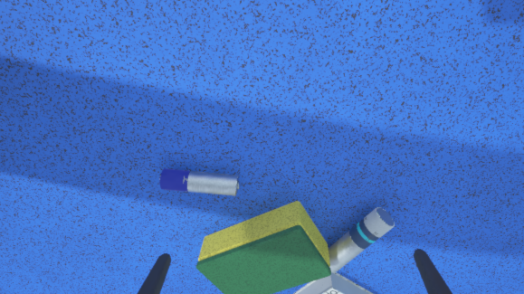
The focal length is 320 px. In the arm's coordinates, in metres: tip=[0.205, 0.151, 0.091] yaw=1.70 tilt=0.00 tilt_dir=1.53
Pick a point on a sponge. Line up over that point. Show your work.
Sponge: at (265, 254)
Going straight down, the gripper lands at: (289, 125)
Error right in the picture ≈ -0.018 m
Error up in the picture ≈ -0.085 m
Picture right, in the arm's axes = (cos(yaw), sin(yaw)) = (cos(1.70), sin(1.70)) = (-0.129, 0.992)
Picture up, in the arm's axes = (-sin(yaw), cos(yaw)) = (-0.992, -0.129)
Move = error right × picture right + error up × picture up = -0.018 × (-0.129, 0.992) + (-0.085) × (-0.992, -0.129) = (0.087, -0.007) m
Goal = tip + move = (0.205, 0.151) + (0.087, -0.007) = (0.292, 0.144) m
Distance to move = √(0.087² + (-0.007)²) = 0.087 m
Lined up to begin with (within 0.02 m)? 0.087 ≥ 0.02, so no
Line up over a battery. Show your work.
Battery: at (199, 182)
Going straight down, the gripper lands at: (289, 125)
Error right in the picture ≈ -0.060 m
Error up in the picture ≈ -0.035 m
Picture right, in the arm's axes = (cos(yaw), sin(yaw)) = (cos(1.70), sin(1.70)) = (-0.129, 0.992)
Picture up, in the arm's axes = (-sin(yaw), cos(yaw)) = (-0.992, -0.129)
Move = error right × picture right + error up × picture up = -0.060 × (-0.129, 0.992) + (-0.035) × (-0.992, -0.129) = (0.042, -0.055) m
Goal = tip + move = (0.205, 0.151) + (0.042, -0.055) = (0.247, 0.096) m
Distance to move = √(0.042² + (-0.055)²) = 0.069 m
Lined up to begin with (within 0.02 m)? 0.069 ≥ 0.02, so no
